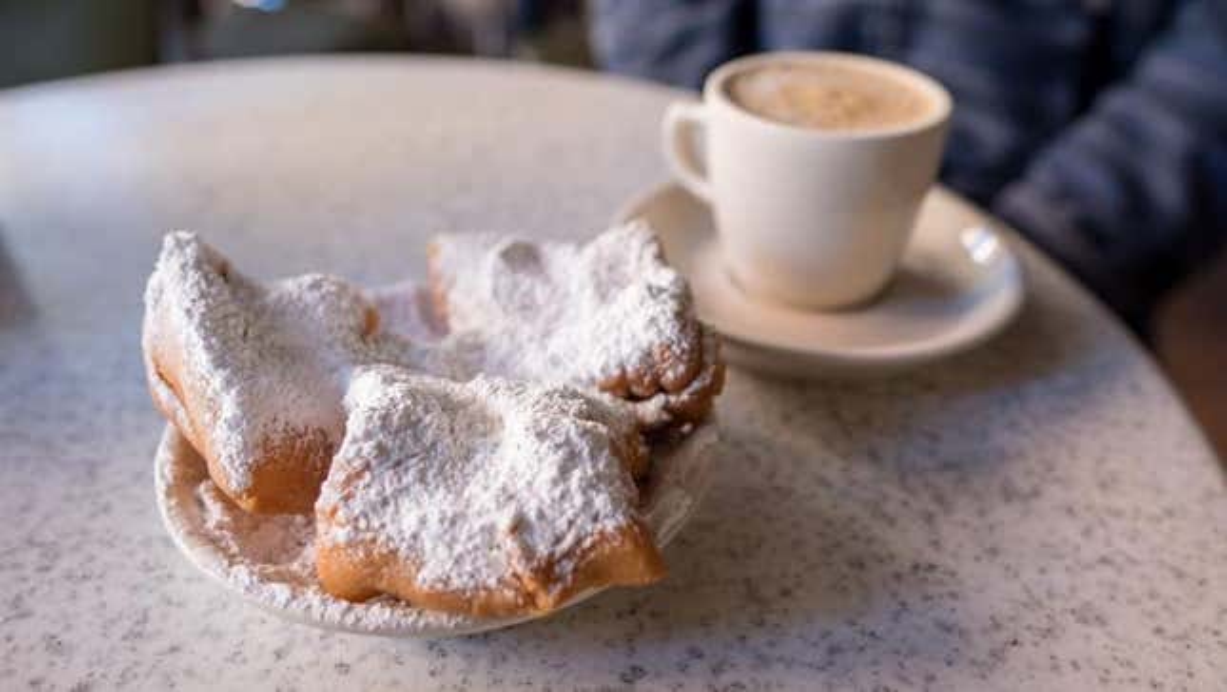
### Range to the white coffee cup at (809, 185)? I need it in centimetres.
59.2 centimeters

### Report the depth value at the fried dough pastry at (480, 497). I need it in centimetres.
41.2 centimeters

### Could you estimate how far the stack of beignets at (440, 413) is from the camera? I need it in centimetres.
42.7 centimeters

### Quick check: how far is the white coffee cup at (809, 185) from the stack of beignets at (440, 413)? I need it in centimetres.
21.9 centimeters

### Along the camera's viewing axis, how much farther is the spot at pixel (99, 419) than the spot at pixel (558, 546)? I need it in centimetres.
14.9 centimeters

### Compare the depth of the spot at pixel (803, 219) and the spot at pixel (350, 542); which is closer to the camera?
the spot at pixel (350, 542)

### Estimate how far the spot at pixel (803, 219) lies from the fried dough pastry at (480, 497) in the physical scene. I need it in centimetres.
23.9 centimeters

